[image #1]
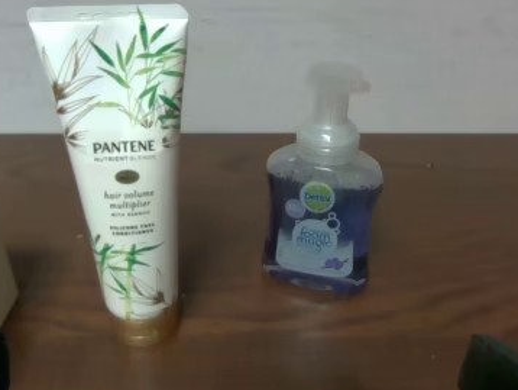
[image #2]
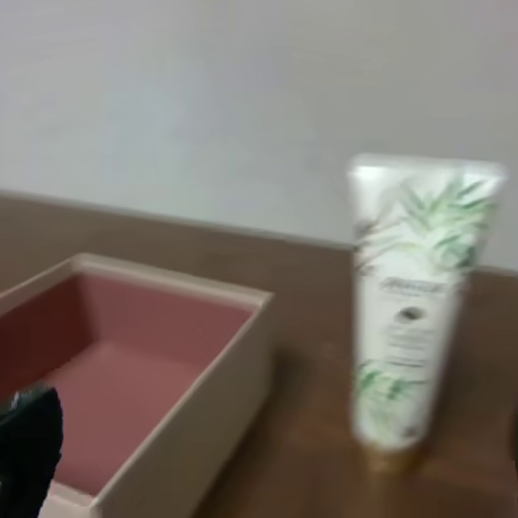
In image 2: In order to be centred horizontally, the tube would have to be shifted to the left.
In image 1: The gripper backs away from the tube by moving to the right.
